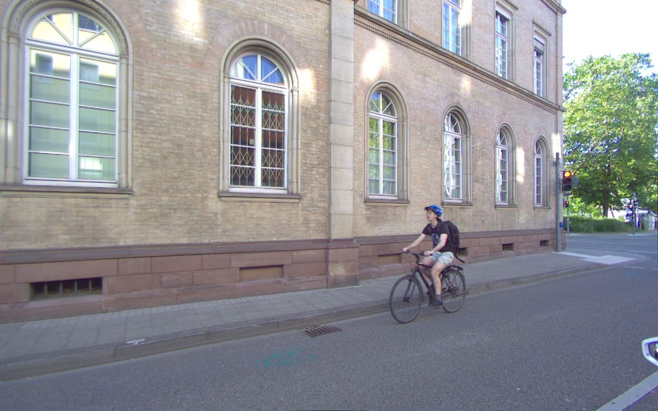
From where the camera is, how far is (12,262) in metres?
4.58

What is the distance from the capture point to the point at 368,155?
847 cm

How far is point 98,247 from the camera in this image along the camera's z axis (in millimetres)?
5117

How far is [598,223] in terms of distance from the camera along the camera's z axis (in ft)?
101

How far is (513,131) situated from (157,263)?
1239 centimetres

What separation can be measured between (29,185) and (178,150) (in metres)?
1.99

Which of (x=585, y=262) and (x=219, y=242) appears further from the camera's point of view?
(x=585, y=262)

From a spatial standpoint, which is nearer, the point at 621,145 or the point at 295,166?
the point at 295,166

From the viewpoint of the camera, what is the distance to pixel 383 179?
29.1ft

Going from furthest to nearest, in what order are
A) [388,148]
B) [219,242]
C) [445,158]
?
[445,158] → [388,148] → [219,242]

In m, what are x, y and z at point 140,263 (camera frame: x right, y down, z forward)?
(-2.99, 0.83, 5.29)

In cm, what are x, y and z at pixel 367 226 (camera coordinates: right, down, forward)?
(85, 41, 793)

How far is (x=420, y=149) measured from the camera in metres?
9.12

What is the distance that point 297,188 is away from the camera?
662 cm

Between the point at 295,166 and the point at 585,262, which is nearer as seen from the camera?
the point at 295,166

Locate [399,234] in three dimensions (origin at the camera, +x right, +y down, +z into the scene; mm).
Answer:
(1746, 640, 8647)

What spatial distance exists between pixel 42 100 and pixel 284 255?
4393 mm

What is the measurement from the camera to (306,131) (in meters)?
6.79

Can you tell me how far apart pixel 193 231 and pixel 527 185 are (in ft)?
40.8

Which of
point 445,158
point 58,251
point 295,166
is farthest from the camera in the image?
point 445,158

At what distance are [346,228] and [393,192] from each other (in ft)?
7.44

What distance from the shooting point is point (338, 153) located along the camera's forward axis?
7.04 metres

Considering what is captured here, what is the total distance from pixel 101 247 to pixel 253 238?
2.33m
